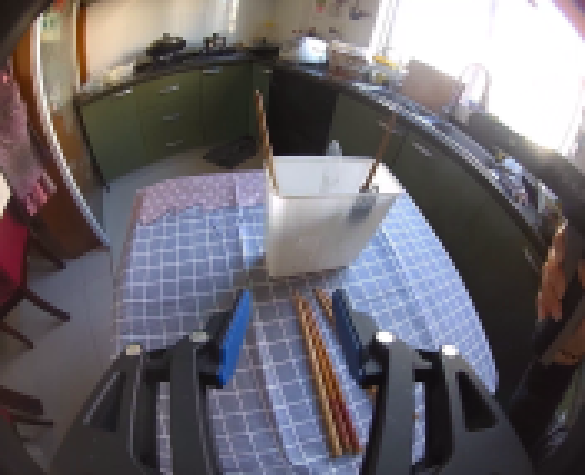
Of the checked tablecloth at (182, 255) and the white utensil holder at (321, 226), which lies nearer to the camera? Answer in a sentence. The white utensil holder is closer.
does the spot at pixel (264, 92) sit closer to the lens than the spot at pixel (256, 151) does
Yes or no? Yes.
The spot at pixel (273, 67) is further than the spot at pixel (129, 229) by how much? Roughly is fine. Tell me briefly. Close to 79 centimeters.
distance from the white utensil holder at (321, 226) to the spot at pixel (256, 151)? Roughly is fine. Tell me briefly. Roughly 172 centimeters.
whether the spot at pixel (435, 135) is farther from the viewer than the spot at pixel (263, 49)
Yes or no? No.
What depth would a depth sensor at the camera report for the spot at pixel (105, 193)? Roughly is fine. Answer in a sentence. It's roughly 125 centimeters from the lens.
